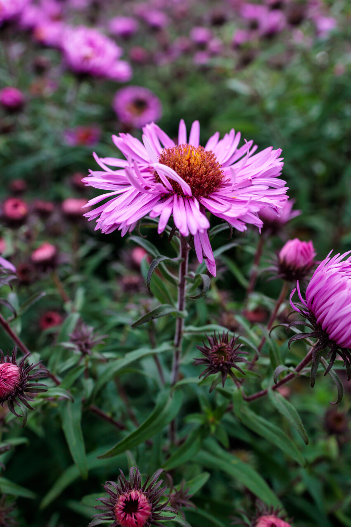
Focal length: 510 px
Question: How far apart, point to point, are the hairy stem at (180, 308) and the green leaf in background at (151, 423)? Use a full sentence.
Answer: Taking depth into account, the hairy stem at (180, 308) and the green leaf in background at (151, 423) are 2.7 cm apart.

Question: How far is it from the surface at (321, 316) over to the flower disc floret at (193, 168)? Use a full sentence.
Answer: The flower disc floret at (193, 168) lies at a distance from the surface at (321, 316) of about 4.1 cm.

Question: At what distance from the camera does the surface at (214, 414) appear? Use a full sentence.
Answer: Relative to the camera, the surface at (214, 414) sits at a depth of 12.7 cm.

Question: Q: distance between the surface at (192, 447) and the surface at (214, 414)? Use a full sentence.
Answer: The estimated distance from the surface at (214, 414) to the surface at (192, 447) is 1.0 cm.

